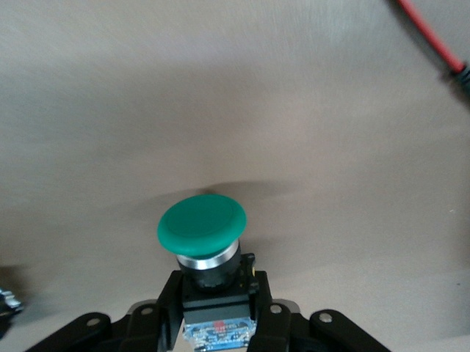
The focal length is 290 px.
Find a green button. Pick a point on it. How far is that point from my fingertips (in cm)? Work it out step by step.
Where the fingertips would meet: pixel (219, 286), depth ≈ 16.4 cm
Green button: pixel (201, 225), depth ≈ 12.2 cm
Ahead = object depth − fingertip depth = 12.2 − 16.4 = -4.2 cm
Right of the fingertips ≈ -0.5 cm
Down from the fingertips ≈ -4.2 cm
Total distance = √(ahead² + right² + down²) = √((-4.2)² + (-0.5)² + (-4.2)²) = 6.0 cm
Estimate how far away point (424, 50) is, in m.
0.124
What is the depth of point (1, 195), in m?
0.142
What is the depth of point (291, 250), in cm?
16.8
